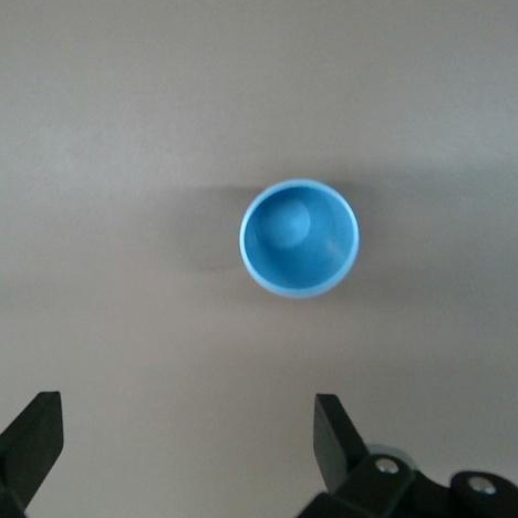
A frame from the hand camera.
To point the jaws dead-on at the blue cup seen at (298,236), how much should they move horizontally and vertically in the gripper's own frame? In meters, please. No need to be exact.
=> You'd move 0.08 m right and 0.06 m up.
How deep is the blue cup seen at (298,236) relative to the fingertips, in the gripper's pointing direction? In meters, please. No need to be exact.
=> About 0.21 m.
